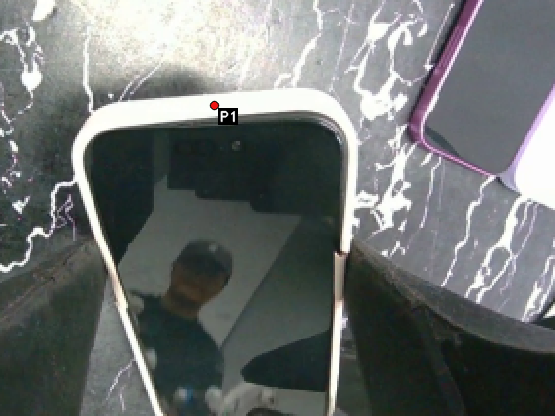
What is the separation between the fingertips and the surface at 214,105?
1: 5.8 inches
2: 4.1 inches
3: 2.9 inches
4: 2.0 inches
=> 4: 2.0 inches
